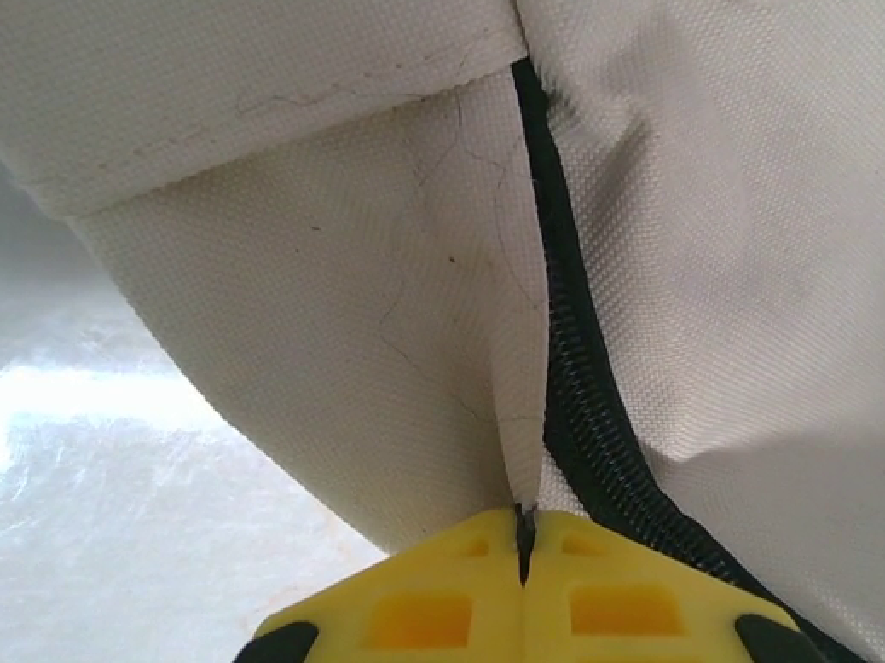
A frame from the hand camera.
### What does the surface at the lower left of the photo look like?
It is a smooth, pale grey surface with a bright reflection of light on it.

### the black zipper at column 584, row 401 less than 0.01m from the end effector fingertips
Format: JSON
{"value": false}

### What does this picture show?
It shows a close-up of a yellow gripper at the edge of a woven beige fabric item with a black zipper, with a shiny pale surface beside it.

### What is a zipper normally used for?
It is used to open and close fabric items such as bags, covers or clothing.

